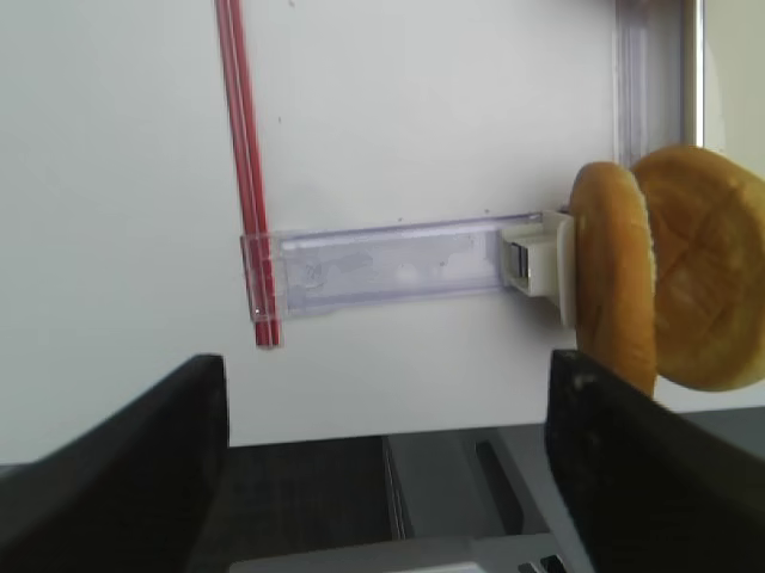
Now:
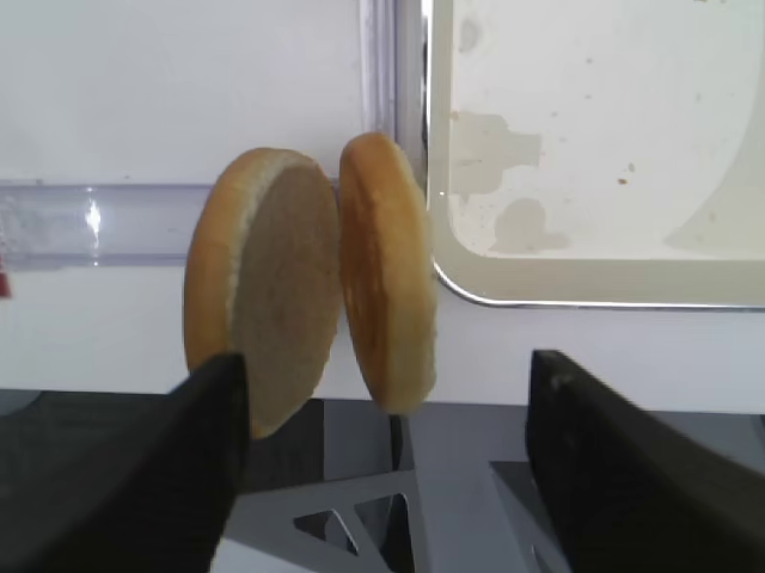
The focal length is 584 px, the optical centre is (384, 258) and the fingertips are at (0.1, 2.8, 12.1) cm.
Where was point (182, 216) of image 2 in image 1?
[453, 249]
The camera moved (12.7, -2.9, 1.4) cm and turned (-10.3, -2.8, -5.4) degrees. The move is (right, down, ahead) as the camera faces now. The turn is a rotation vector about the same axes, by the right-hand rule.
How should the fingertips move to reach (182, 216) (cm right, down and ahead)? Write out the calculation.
Same point in image 1: (453, 249)
Lens distortion: small
Without the rotation = (453, 249) rotated by (10.3, 2.8, 5.4) degrees = (489, 150)
Parallax in x = 489 - 182 = 307 px
Pixels from centre = 489 - 384 = 105 px
Depth = (focal length * move right - pixels from centre * move ahead) / parallax = (584 * 12.7 - 105 * 1.4) / 307 = (7416.8 - 147) / 307 = 7269.8 / 307 = 23.7 cm
Right of the camera = (x - centre x) * depth / focal length = (182 - 384) * 23.7 / 584 = -8.2 cm
Down from the camera = (y - centre y) * depth / focal length = (216 - 258) * 23.7 / 584 = -1.7 cm
Offset = (right, down, depth) - fingertips = (-8.2, -1.7, 23.7) - (0.1, 2.8, 12.1) = (-8.3, -4.5, 11.6) cm
Would the fingertips close on that exact spot? no
